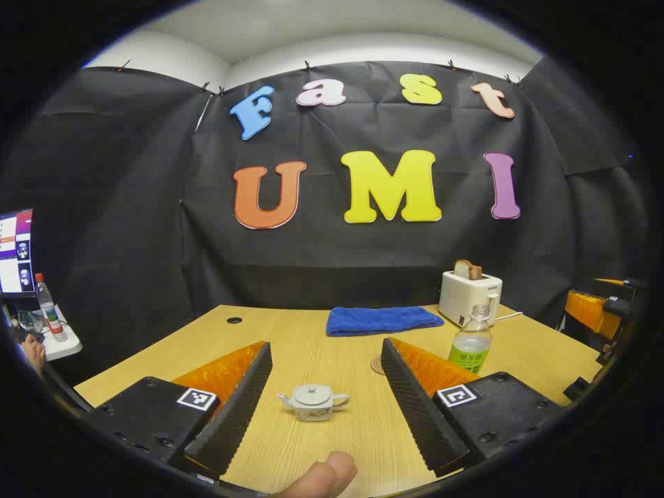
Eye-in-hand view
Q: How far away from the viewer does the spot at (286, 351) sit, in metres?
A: 0.46 m.
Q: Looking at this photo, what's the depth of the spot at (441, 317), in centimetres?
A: 62 cm.
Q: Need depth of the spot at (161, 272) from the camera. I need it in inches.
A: 27 in.
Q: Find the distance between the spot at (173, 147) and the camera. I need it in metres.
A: 0.73 m.
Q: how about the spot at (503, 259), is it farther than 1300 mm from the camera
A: Nope.
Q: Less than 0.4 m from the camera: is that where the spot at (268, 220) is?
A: Nope.
